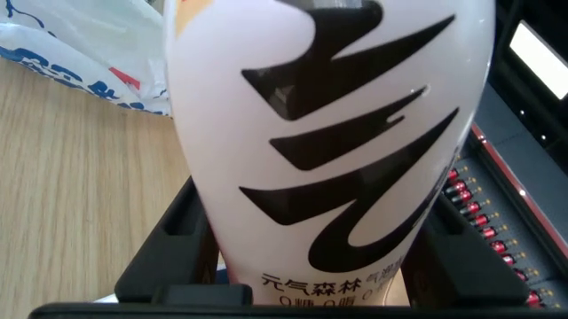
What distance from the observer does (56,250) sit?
153 mm

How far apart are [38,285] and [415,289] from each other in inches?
6.59

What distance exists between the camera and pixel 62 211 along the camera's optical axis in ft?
0.540

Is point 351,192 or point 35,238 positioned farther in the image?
point 35,238

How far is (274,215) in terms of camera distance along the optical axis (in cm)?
6.4

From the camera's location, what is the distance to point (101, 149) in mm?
208

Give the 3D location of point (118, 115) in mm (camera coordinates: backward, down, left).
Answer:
(-236, -35, 134)

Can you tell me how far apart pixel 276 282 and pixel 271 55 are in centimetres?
5.8

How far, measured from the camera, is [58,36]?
0.170 meters

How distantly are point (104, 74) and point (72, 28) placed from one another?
30 mm

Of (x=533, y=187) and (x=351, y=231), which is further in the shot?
(x=533, y=187)

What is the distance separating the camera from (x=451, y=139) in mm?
59

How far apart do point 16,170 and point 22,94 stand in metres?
0.053

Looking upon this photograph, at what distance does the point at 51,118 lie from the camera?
18.6cm

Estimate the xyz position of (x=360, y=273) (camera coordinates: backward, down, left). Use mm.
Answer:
(-75, 30, -20)

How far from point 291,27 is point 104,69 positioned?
0.180 meters

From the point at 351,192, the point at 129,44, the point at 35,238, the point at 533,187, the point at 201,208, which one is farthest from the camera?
the point at 533,187

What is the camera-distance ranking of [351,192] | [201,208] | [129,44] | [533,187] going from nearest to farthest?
[351,192], [201,208], [129,44], [533,187]

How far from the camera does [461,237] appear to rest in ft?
0.252

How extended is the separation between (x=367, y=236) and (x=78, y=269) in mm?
164

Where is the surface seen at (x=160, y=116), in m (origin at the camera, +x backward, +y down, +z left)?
(-0.284, -0.042, 0.119)

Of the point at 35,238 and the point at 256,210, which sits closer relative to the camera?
the point at 256,210

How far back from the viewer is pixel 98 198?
187mm
